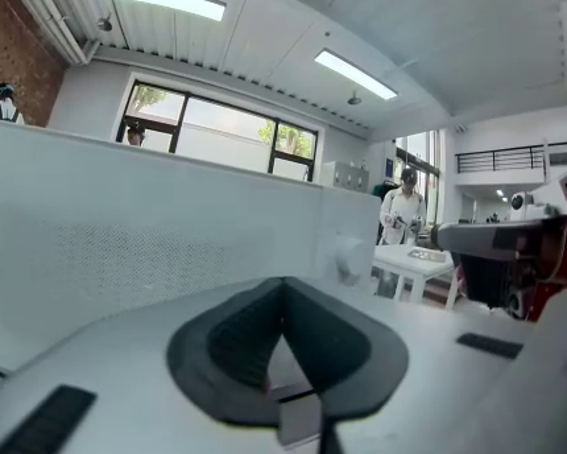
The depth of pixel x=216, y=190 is 6.8 inches.
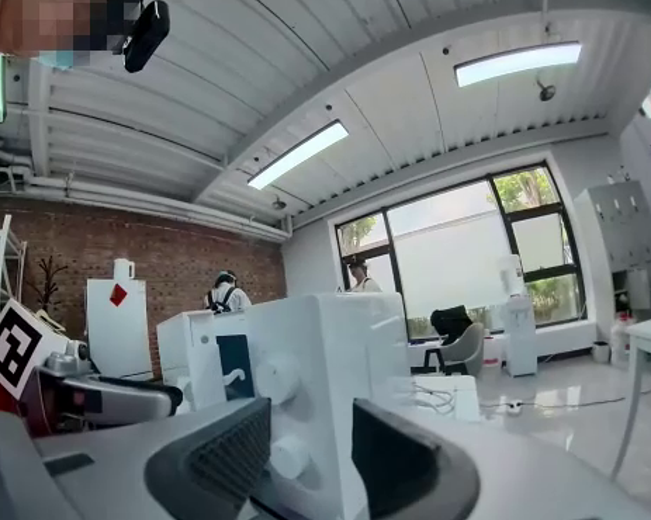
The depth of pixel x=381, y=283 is 127.0 inches.
